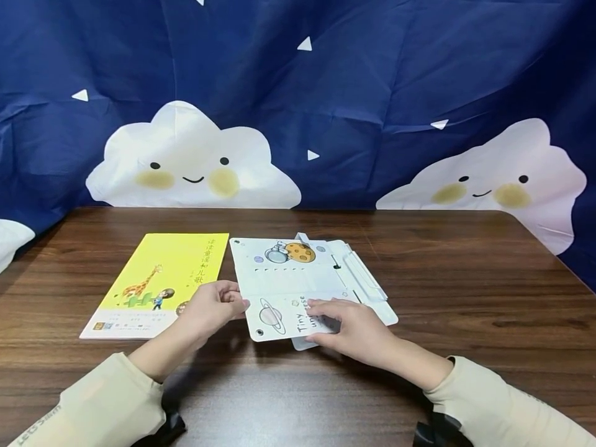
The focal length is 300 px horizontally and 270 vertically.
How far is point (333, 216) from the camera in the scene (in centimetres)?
67.7

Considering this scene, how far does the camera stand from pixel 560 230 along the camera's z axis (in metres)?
0.55

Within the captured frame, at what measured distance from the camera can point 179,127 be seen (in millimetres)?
558

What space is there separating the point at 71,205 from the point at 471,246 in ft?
2.84

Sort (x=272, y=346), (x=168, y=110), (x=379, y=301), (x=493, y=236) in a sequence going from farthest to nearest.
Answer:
(x=493, y=236) → (x=168, y=110) → (x=379, y=301) → (x=272, y=346)

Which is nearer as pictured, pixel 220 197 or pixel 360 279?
pixel 360 279

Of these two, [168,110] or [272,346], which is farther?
[168,110]

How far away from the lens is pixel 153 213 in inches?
26.51

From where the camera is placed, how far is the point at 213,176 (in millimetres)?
655

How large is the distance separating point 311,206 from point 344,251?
163mm

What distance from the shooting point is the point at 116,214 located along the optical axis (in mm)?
674

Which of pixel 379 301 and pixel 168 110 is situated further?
pixel 168 110

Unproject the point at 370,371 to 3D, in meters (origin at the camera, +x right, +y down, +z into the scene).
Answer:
(0.094, 0.213, 0.383)

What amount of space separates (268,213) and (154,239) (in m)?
0.24

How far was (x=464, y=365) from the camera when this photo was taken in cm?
30.7

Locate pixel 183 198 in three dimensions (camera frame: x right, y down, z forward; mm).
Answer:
(-264, -65, 690)

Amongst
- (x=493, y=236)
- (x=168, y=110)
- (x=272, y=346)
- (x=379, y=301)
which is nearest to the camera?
(x=272, y=346)

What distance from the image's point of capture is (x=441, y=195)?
66.1 cm

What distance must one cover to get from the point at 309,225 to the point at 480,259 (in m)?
0.34

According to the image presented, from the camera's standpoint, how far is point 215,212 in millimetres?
677

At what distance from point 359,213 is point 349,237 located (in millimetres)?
105

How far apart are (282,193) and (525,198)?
1.717ft

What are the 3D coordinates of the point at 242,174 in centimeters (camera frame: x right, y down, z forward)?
(-11.8, -11.5, 63.2)
